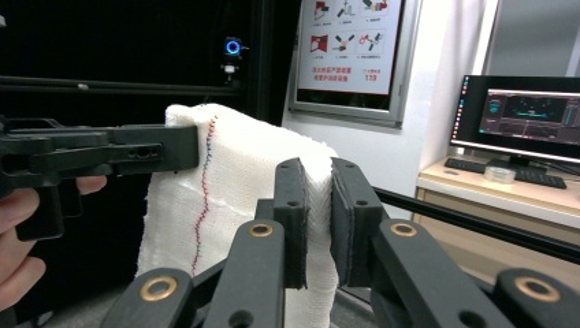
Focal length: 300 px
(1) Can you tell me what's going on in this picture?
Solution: A black gripper pinches a white cloth with red and blue stitching while a hand at the left holds another black device against it, with a desk, a monitor and a wall poster in the background.
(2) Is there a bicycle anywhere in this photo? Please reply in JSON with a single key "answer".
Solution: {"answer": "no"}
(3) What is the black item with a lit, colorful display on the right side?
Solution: A computer monitor
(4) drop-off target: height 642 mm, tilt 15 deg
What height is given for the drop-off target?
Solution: The drop-off target's height is given as 642 mm.
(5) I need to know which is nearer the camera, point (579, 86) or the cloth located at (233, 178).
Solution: The cloth located at (233, 178).
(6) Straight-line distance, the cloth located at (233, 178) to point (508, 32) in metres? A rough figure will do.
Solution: 1.9 meters.
